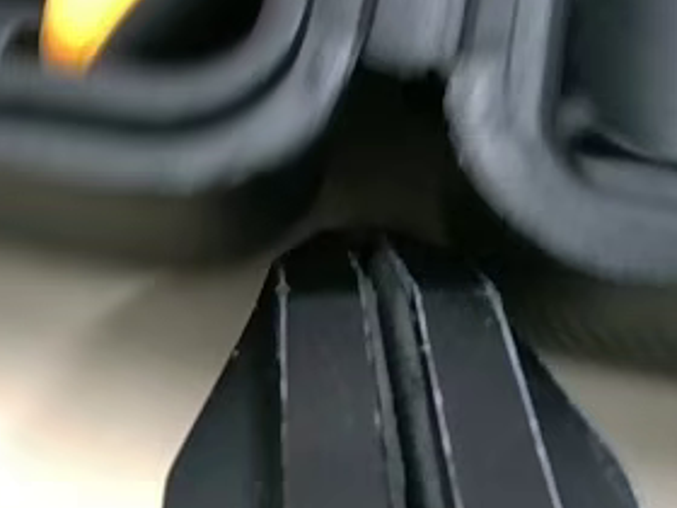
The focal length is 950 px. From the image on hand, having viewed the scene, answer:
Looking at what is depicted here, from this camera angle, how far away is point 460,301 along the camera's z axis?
3.06 inches

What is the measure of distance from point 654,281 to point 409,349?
0.020m

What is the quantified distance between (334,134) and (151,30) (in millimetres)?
24

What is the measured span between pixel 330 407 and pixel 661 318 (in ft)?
0.108

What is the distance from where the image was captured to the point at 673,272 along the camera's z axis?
76mm

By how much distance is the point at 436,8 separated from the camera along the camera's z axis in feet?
0.294

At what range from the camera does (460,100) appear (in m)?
0.083

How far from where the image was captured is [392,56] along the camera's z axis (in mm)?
87

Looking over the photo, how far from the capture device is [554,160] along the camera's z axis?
0.261ft

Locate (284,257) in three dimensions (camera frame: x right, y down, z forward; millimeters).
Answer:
(-5, 0, 83)

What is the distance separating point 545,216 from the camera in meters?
0.077

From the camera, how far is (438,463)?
0.200 ft

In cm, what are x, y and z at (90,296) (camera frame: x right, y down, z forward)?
(-2.6, 0.4, 9.8)

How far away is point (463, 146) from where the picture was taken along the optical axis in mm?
80

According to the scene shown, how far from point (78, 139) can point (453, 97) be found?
0.108 feet

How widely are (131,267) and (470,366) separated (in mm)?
44

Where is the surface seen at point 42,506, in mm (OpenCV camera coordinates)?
(-29, 25, 92)

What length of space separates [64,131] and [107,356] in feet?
0.081
